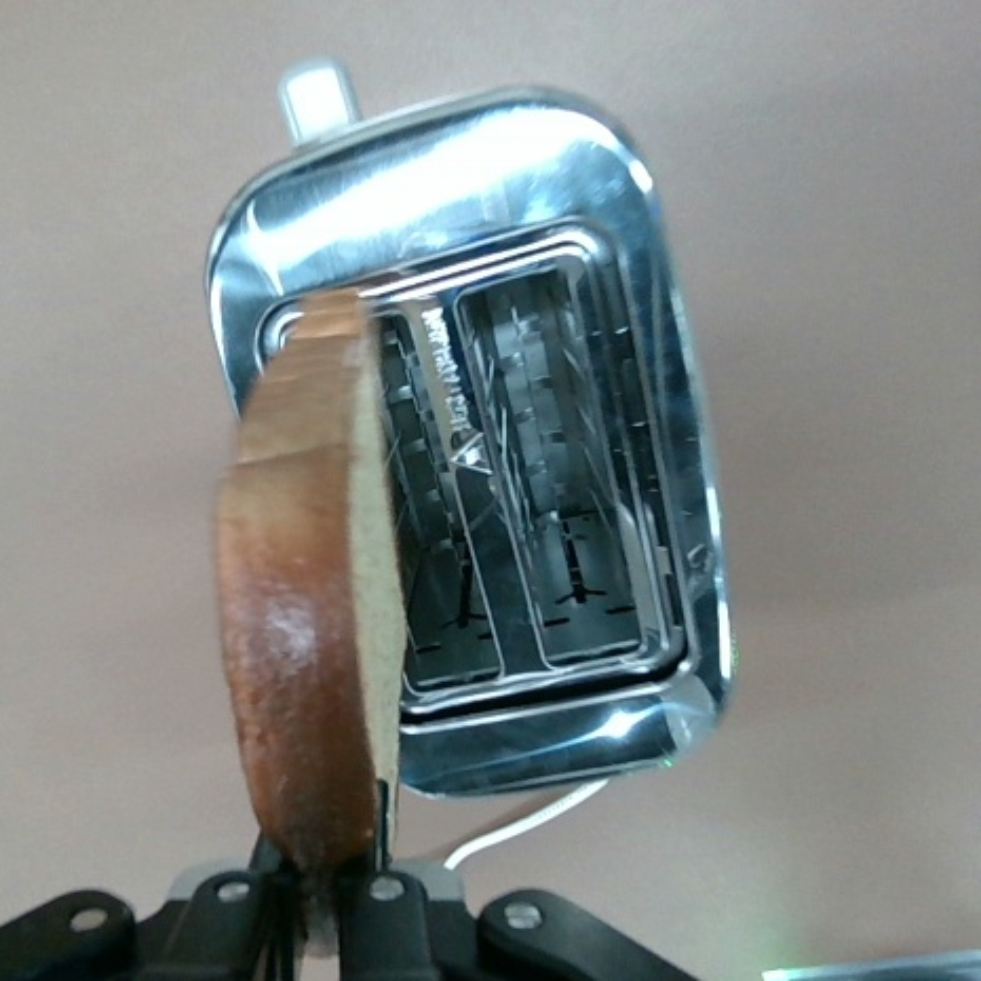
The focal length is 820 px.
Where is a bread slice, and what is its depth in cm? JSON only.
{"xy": [304, 612], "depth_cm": 12.3}
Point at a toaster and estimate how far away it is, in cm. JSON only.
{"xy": [562, 509], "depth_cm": 28.7}
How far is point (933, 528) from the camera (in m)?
0.446
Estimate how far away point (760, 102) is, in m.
0.385
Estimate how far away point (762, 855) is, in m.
0.534
